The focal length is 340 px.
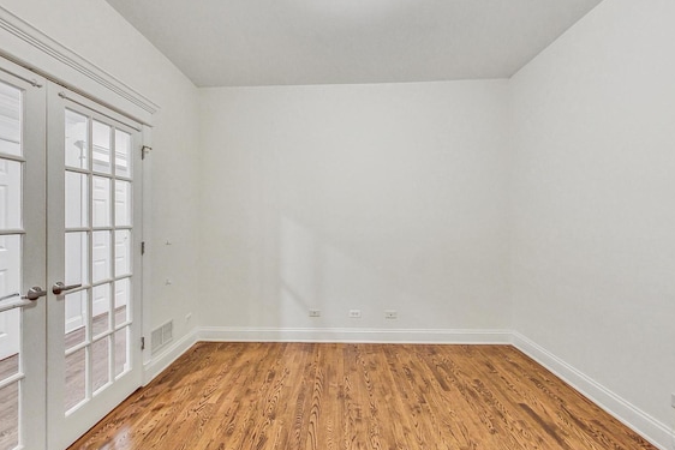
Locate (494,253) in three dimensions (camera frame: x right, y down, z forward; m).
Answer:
(1.71, 0.32, 3.81)

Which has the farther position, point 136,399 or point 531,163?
point 531,163

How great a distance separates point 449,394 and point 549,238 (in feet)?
5.48

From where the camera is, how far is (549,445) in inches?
80.4

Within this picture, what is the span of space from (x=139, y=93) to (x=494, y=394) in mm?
3666

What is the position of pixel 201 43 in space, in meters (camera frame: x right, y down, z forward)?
(-1.18, -1.56, 2.97)

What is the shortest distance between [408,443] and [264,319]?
2191mm

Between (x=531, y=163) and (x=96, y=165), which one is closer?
(x=96, y=165)

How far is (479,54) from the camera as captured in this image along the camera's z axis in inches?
129

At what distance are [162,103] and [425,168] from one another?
2.71m

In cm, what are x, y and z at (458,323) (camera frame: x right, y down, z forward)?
(132, 109, 380)

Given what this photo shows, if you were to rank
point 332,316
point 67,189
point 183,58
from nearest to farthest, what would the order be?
point 67,189 < point 183,58 < point 332,316

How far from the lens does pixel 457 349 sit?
3.61 m

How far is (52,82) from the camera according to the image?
190cm

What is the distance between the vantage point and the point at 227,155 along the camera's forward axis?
153 inches

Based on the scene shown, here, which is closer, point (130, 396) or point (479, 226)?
point (130, 396)

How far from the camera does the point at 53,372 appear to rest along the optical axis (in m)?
1.83

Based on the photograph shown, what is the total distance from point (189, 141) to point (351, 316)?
8.49 feet

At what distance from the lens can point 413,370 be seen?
3.09m

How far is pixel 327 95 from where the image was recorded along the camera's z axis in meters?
3.85

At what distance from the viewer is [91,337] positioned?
2.13 metres

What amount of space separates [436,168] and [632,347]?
7.40 ft

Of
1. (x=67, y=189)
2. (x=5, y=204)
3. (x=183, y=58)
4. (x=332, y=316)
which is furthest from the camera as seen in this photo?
(x=332, y=316)
